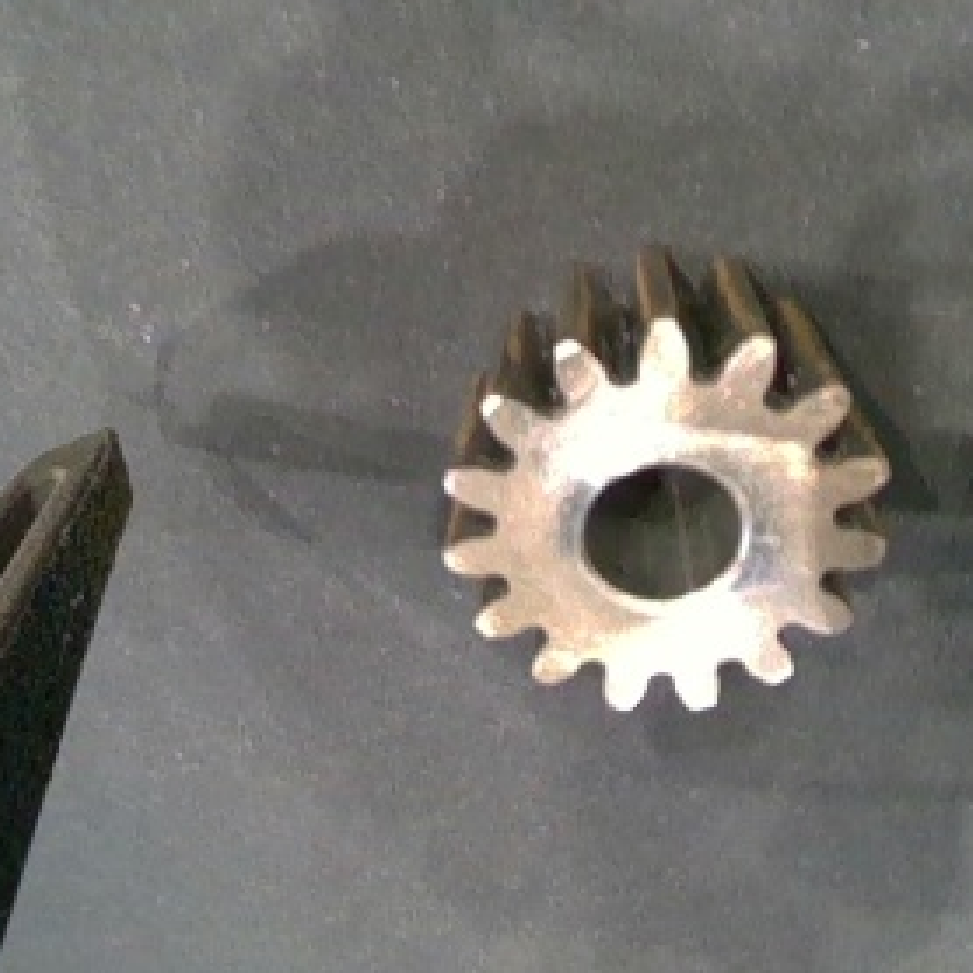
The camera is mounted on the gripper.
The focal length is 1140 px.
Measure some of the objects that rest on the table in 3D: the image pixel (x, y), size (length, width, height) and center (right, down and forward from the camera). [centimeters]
metal gear: [593, 642], [4.1, 4.0, 2.5], [1.8, -0.3, 12.1] cm

